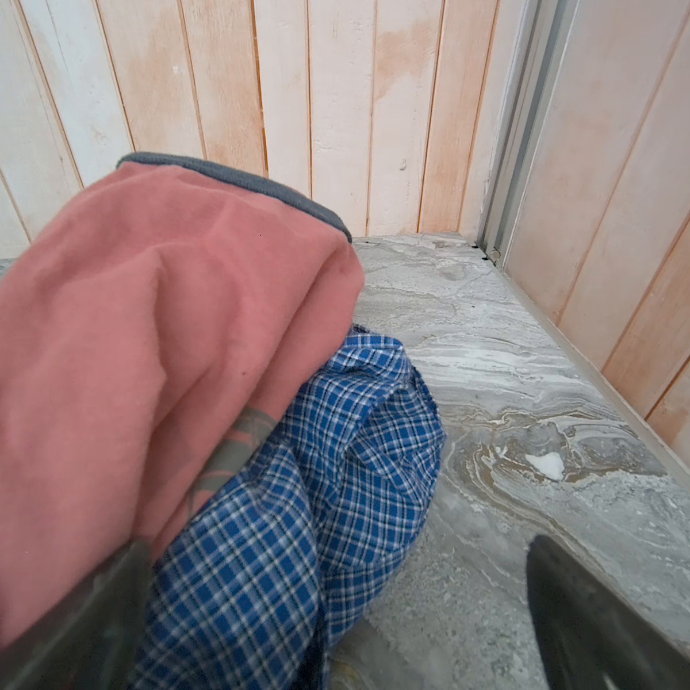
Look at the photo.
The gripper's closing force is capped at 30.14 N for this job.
[request] Estimate how much forward motion is left before the fingertips come level with the cloth located at (336, 455). Report lengths in centimeters. A rough figure will do.
[reply] ~5 cm
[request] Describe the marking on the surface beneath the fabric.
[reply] It has grey and white marble-like swirls with some brownish veins.
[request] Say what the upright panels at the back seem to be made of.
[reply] They look like wooden planks with a worn, whitish finish.
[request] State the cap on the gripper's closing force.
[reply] 30.14 N
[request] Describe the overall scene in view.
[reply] Two crumpled pieces of fabric, one pinkish-red with a dark edge and one blue and checked, are piled on the left side of a grey, swirled surface. Pale plank-like panels stand behind and to the right, meeting in a corner. Dark, blurry gripper fingers show at the lower edges of the photo.
